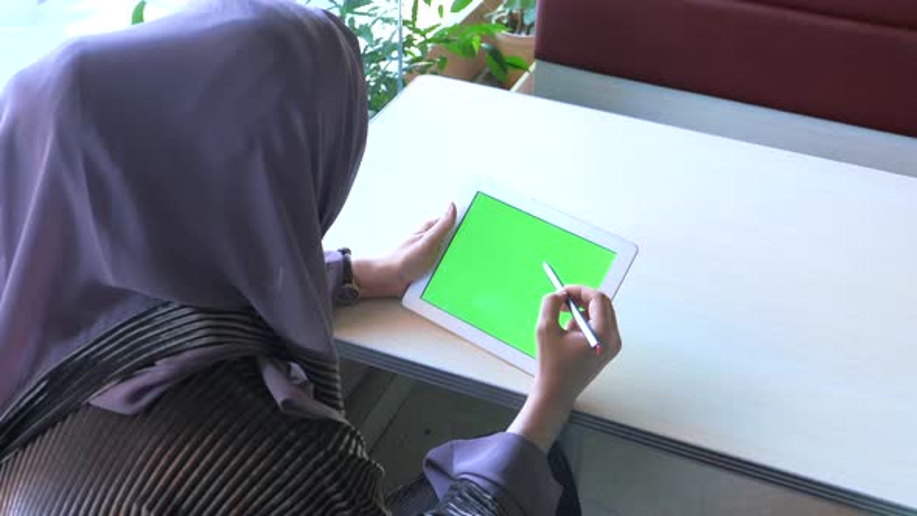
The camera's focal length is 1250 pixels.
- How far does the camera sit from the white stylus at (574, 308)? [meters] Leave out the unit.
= 1.416
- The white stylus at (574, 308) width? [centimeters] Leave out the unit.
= 1.0
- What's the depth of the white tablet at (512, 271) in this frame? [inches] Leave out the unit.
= 59.4
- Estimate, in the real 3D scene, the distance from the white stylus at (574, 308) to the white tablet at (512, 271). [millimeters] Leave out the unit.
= 121
